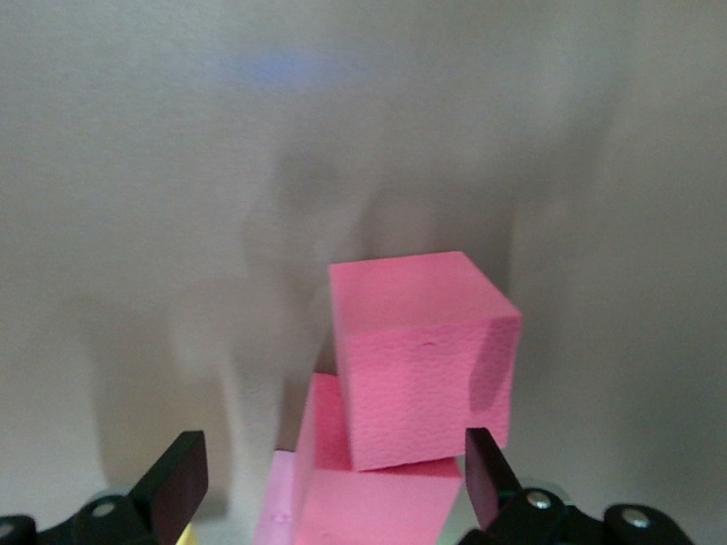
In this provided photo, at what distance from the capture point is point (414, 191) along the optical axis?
189 mm

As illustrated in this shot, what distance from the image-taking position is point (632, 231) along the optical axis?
0.684ft

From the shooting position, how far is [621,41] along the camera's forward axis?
0.173 meters

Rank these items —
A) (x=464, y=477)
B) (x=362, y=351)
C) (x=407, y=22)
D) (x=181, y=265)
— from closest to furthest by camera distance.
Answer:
(x=362, y=351), (x=407, y=22), (x=181, y=265), (x=464, y=477)

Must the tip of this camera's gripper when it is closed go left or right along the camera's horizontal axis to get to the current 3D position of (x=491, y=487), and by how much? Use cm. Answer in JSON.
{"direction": "right", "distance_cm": 4.5}

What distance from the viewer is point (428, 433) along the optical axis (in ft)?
0.519

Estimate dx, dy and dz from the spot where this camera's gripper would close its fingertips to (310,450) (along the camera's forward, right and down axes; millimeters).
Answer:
(19, -12, 14)

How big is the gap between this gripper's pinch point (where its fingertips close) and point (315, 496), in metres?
0.027

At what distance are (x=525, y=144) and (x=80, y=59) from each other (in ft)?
0.571

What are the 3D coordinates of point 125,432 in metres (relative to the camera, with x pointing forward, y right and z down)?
(0.224, -0.124, 0.081)

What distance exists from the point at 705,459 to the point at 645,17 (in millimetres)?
271

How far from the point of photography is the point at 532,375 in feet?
0.780

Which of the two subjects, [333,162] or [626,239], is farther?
[626,239]

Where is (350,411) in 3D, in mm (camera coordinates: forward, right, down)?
(152, -5, 47)

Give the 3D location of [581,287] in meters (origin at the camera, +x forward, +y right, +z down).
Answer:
(0.218, 0.107, 0.007)

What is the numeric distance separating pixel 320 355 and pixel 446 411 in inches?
3.13

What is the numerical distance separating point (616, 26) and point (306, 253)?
0.155 metres

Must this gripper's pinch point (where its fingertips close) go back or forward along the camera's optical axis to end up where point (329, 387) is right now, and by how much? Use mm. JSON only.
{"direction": "forward", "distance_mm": 42}

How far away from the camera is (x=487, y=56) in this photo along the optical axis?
6.69 inches

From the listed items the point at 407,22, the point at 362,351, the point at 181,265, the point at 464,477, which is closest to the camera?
the point at 362,351

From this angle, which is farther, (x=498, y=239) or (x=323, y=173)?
(x=498, y=239)

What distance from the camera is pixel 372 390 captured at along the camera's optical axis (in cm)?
14.7

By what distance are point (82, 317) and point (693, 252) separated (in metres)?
0.293

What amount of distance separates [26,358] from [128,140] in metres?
0.116

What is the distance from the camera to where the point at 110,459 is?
0.230 metres

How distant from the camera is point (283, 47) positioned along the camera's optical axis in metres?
0.161

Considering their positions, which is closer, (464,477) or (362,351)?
(362,351)
